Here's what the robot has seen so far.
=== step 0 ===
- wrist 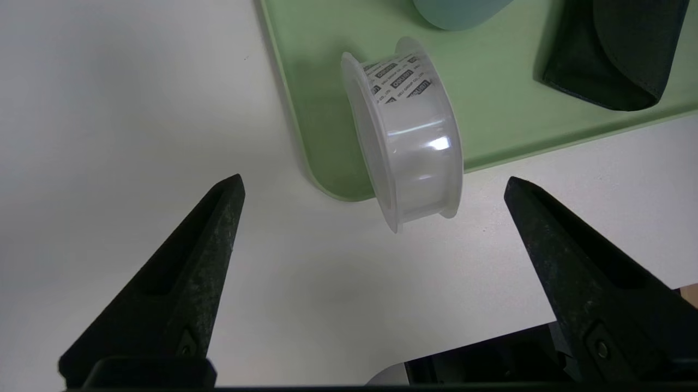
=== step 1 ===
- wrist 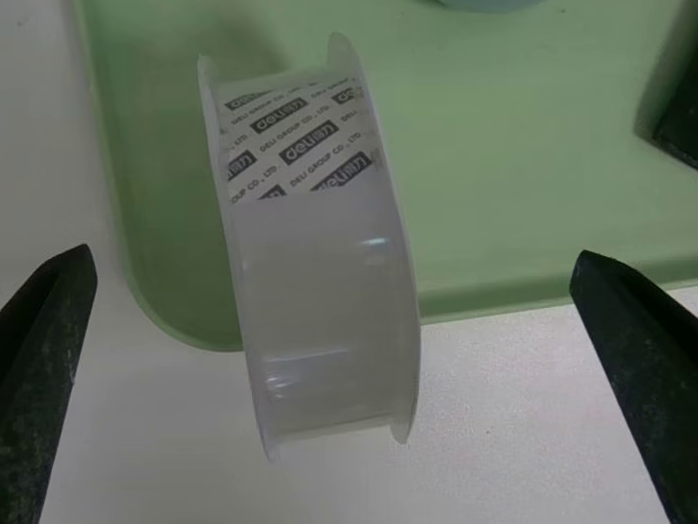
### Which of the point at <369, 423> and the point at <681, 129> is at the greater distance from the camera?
The point at <681, 129>

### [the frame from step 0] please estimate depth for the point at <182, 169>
25.7 cm

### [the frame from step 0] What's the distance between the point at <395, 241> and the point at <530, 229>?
16.6 cm

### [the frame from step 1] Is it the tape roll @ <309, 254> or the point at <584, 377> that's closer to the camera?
The tape roll @ <309, 254>

